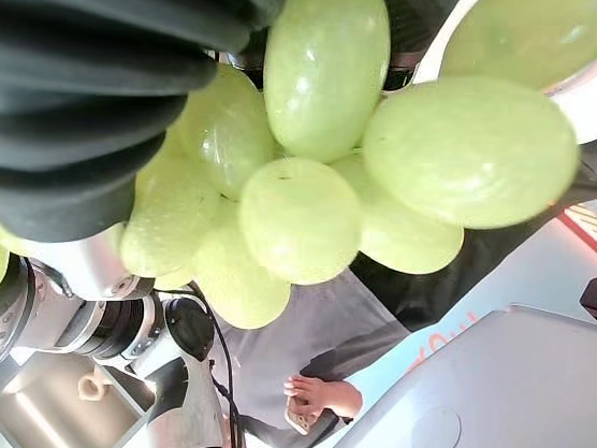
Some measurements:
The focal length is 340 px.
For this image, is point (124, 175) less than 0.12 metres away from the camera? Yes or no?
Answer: yes
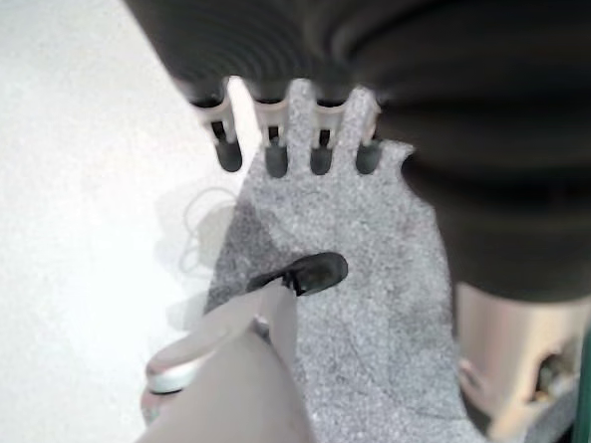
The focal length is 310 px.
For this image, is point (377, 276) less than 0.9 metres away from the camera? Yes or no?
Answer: yes
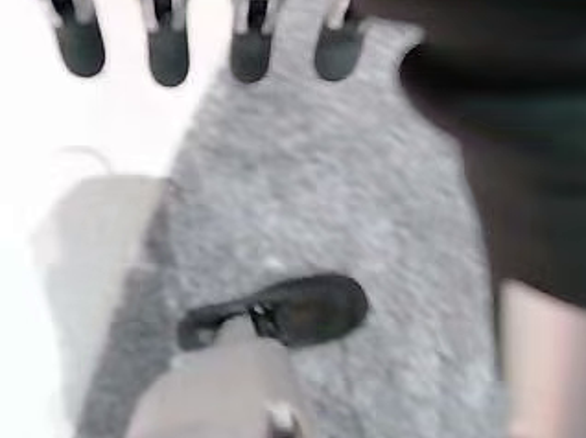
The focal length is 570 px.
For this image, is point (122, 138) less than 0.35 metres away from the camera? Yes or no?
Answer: no
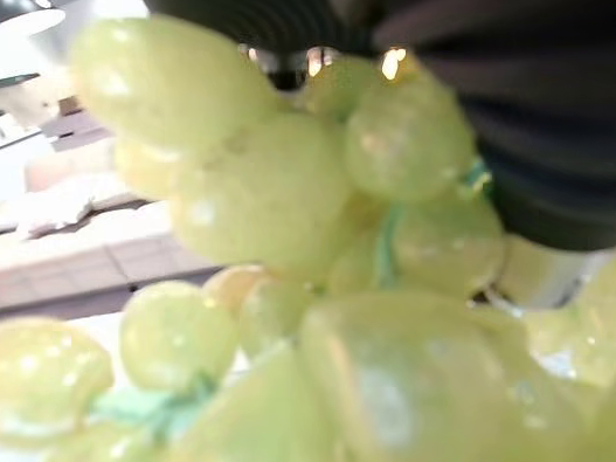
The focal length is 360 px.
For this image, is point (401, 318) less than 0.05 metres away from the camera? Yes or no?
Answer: no
